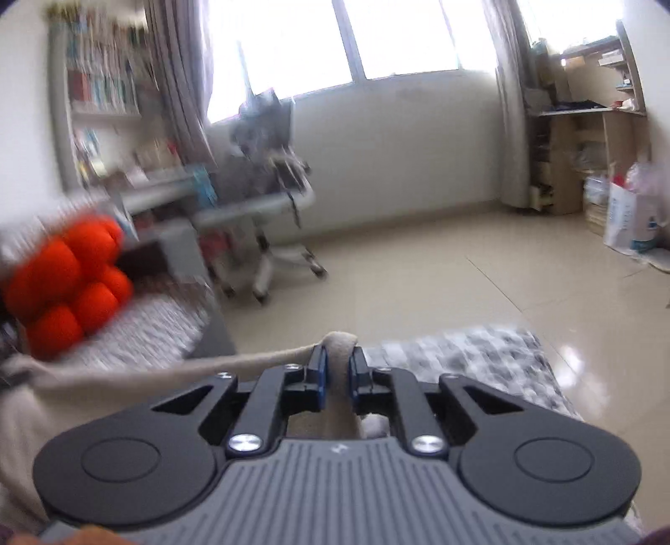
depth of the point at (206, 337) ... 0.7 m.
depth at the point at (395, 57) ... 1.8 m.
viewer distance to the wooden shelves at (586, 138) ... 1.4 m.
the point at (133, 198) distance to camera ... 1.1 m.
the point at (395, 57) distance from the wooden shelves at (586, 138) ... 1.4 m.
